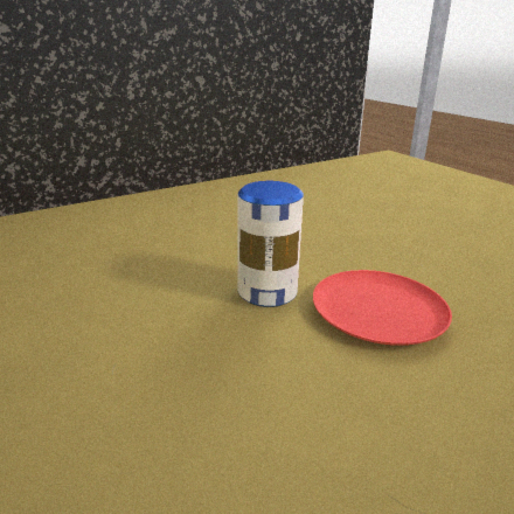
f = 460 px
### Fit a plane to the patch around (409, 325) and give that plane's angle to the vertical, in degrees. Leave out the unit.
90

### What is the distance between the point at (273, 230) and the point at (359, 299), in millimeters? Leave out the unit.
131

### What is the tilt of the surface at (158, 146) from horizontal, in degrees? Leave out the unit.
90

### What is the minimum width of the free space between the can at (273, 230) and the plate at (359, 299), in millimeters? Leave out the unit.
18

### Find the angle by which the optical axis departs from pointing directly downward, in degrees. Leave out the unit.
63

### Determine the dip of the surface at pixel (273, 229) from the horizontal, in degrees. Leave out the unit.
90

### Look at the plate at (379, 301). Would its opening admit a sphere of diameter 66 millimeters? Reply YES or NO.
YES

